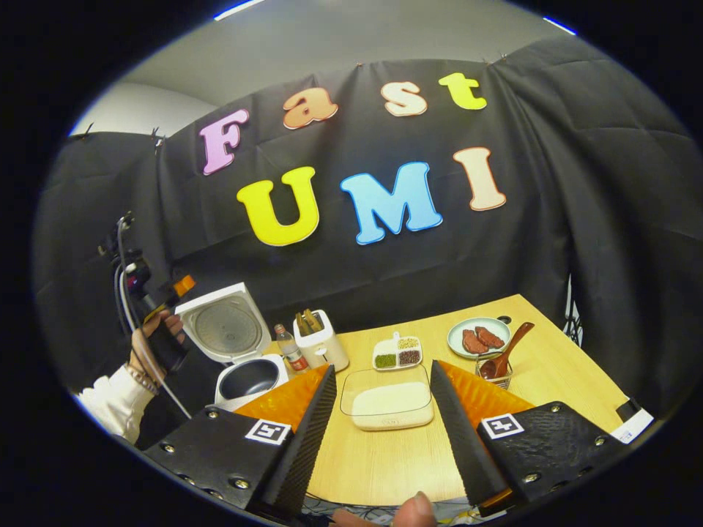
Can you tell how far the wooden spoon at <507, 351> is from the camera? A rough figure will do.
Approximately 40 centimetres.
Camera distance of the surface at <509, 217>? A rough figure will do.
Looks like 82 centimetres.
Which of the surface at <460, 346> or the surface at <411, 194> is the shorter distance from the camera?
the surface at <460, 346>
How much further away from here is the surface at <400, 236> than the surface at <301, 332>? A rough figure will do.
19 centimetres more distance.
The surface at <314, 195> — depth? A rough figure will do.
It's 87 centimetres away.
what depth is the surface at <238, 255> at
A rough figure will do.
The surface at <238, 255> sits about 92 centimetres away.
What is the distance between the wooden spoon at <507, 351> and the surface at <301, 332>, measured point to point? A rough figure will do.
I'd say 59 centimetres.
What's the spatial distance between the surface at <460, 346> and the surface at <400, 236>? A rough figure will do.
Looks like 51 centimetres.
